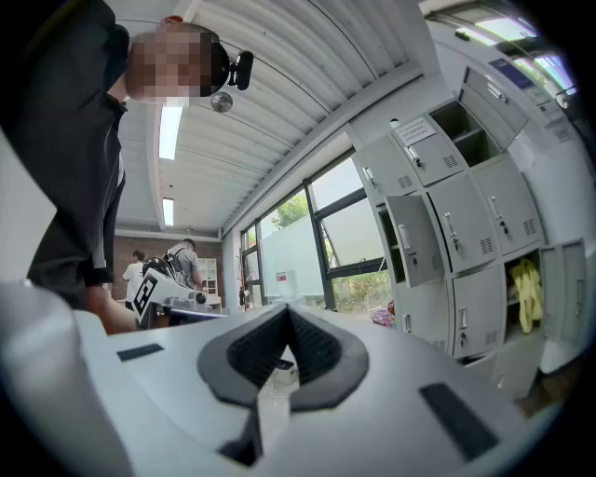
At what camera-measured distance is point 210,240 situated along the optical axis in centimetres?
412.1

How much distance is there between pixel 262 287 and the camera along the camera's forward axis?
3.033 m

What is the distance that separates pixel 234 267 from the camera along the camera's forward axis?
3.661 meters

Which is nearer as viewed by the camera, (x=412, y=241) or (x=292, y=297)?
(x=412, y=241)

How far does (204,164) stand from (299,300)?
7.973ft

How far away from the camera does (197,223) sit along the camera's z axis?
11.880ft

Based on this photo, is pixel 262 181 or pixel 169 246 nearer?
pixel 262 181

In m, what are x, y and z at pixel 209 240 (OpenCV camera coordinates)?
(-2.668, 0.156, 4.082)

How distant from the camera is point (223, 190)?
2.630 meters

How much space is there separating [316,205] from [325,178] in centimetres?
45.7

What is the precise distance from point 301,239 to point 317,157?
1.298 meters

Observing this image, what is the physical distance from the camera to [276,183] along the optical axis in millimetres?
2419

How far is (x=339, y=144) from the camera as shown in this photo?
5.444ft

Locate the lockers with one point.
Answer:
[467, 242]

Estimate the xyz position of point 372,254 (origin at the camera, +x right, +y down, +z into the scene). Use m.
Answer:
(0.919, 0.219, 1.496)

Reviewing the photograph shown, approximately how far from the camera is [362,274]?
1570 millimetres

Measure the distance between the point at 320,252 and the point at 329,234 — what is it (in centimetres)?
29.9

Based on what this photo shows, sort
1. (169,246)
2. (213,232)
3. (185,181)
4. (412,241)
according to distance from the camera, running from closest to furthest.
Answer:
(412,241) → (185,181) → (169,246) → (213,232)
